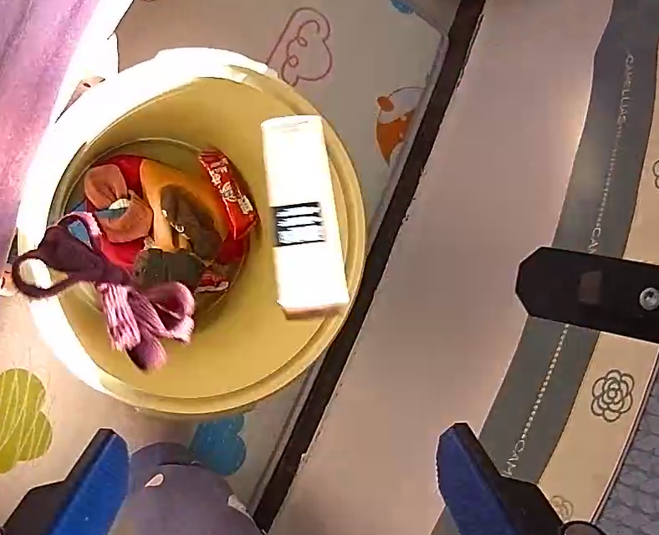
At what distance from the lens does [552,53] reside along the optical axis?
0.57 metres

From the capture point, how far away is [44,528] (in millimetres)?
70

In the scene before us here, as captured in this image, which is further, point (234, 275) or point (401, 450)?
point (234, 275)

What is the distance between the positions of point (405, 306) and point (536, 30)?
427 mm

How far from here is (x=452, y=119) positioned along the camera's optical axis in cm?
73.1

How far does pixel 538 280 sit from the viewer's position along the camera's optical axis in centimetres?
12.9

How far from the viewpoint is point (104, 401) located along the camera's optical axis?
611mm

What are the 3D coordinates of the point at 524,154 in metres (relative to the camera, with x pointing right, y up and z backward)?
(0.226, 0.132, -0.553)

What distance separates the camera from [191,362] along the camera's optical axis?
1.614 ft

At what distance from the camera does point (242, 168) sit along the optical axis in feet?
1.95

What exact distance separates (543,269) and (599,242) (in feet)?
1.09

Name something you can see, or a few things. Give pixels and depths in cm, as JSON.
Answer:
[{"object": "cloud-print floor mat", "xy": [332, 22], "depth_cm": 71.9}]

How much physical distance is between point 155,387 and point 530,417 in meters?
0.32

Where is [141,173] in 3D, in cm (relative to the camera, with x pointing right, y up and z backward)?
(-21.2, 11.0, -55.3)

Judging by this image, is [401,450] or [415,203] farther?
[415,203]

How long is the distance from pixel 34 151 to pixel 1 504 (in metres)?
0.56

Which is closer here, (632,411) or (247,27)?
(632,411)

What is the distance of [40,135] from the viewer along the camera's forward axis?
9.51 inches
